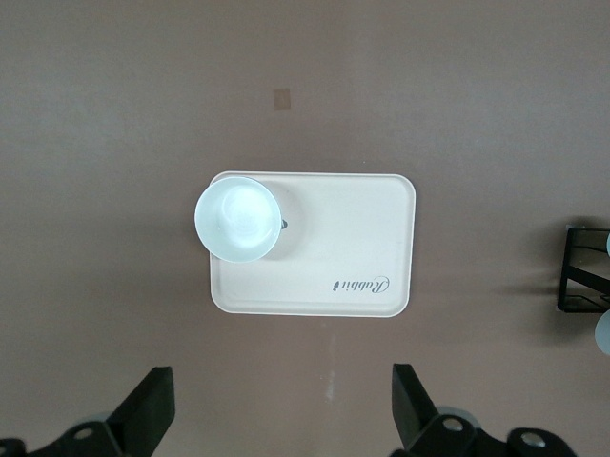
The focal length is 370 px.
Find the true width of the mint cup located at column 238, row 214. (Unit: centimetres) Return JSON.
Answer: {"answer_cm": 12.0}
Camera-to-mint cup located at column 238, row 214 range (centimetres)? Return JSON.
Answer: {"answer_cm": 54.5}
